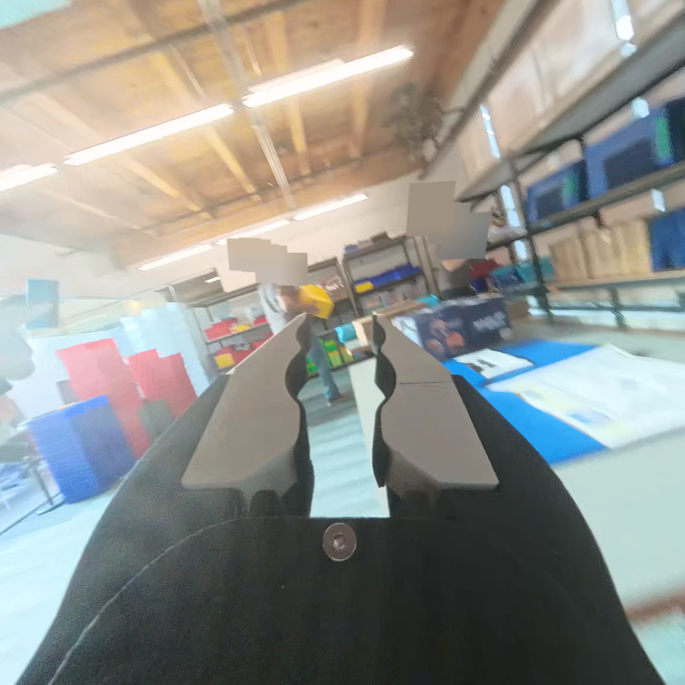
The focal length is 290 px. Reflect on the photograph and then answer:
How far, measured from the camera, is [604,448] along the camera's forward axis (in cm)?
41.2

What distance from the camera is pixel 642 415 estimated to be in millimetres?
450

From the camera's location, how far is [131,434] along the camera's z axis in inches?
141.94

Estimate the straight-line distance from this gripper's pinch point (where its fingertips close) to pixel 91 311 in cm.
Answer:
607.7

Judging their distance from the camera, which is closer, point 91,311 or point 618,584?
point 618,584

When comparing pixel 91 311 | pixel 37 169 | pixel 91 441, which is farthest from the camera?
pixel 91 311

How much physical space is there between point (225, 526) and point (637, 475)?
0.511 meters

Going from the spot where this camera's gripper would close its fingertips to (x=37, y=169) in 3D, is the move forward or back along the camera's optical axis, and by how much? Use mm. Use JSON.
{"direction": "forward", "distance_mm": 1690}

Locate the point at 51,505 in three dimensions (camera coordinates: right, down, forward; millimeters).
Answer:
(-3040, 1700, 3000)

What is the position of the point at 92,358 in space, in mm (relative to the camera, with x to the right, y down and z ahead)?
(-3025, 188, 3474)

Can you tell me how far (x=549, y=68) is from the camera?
2.481 metres

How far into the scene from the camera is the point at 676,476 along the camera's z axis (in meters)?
0.340

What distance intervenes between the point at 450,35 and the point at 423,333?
4.127 metres

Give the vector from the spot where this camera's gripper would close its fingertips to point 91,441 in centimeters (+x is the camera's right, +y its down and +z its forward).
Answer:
(-264.0, 105.3, 286.5)

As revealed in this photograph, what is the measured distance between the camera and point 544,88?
8.526 feet

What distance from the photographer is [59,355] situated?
11.311 feet

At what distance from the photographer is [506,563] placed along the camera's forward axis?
0.156 feet

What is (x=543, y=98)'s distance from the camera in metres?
2.632

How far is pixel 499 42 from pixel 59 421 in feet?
18.928

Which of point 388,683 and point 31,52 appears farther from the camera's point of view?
point 31,52

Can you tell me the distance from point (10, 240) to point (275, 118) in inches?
146.03

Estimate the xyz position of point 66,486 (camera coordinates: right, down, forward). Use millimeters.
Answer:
(-2802, 1460, 2922)

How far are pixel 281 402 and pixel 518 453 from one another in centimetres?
6.2

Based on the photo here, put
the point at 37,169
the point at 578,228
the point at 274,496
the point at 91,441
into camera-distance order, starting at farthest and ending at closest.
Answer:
1. the point at 91,441
2. the point at 578,228
3. the point at 37,169
4. the point at 274,496

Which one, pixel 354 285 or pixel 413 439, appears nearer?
pixel 413 439

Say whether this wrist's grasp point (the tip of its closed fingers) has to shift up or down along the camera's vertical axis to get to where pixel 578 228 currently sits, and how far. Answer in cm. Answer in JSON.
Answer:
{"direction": "up", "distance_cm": 108.9}

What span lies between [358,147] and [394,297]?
231.1 cm
